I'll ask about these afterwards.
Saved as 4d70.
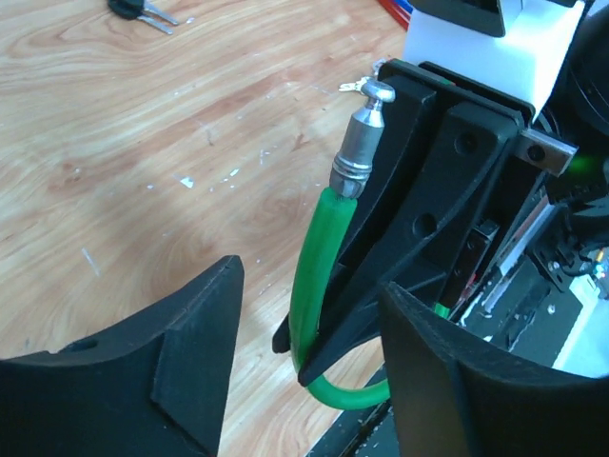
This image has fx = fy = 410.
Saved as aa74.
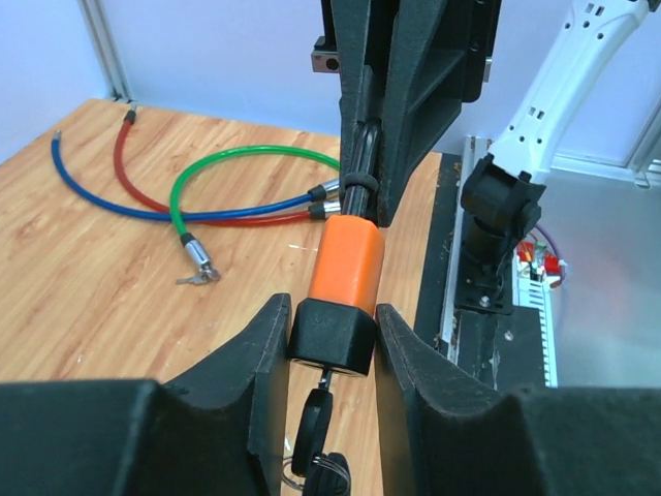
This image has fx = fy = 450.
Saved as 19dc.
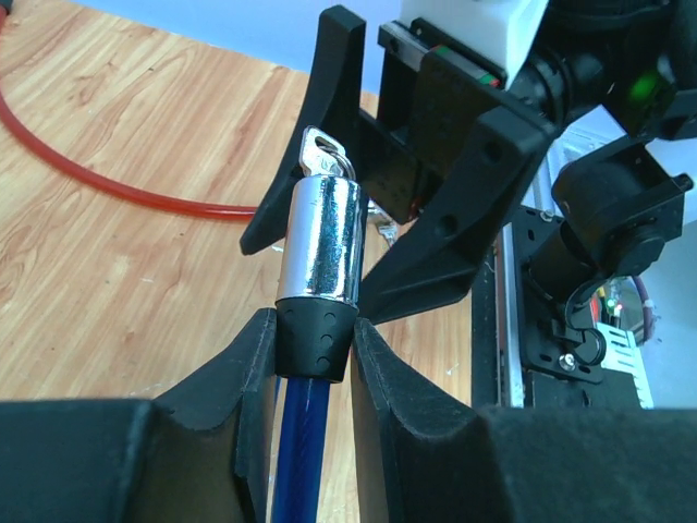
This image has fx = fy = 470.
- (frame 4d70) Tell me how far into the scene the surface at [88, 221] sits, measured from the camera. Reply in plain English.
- It's about 29.3 cm away.
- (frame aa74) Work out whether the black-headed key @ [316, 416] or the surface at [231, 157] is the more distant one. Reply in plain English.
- It would be the surface at [231, 157].
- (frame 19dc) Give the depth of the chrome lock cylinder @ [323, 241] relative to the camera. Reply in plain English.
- It's 13.6 cm away.
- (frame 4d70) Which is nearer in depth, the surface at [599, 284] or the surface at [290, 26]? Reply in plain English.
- The surface at [290, 26] is in front.
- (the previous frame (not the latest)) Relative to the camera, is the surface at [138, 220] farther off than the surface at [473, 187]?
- Yes
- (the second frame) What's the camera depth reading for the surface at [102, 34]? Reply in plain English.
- It's 87.6 cm away.
